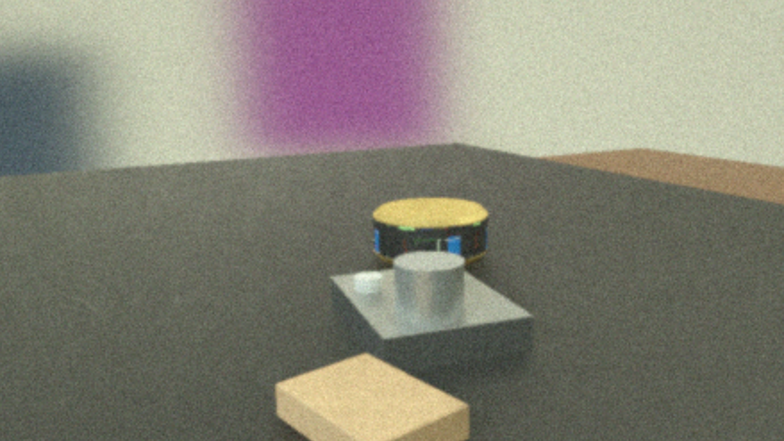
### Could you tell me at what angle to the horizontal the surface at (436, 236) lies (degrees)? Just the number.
90

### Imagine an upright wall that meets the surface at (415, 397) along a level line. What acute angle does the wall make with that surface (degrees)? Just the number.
90

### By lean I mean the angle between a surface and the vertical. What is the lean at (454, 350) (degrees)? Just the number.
0

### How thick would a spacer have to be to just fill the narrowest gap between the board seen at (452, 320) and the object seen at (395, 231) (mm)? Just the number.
46

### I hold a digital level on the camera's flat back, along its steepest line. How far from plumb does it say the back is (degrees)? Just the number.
13

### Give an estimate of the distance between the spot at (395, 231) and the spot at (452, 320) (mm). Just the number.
159

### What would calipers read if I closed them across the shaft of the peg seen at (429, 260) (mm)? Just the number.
35

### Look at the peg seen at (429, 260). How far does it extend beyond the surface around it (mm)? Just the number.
27

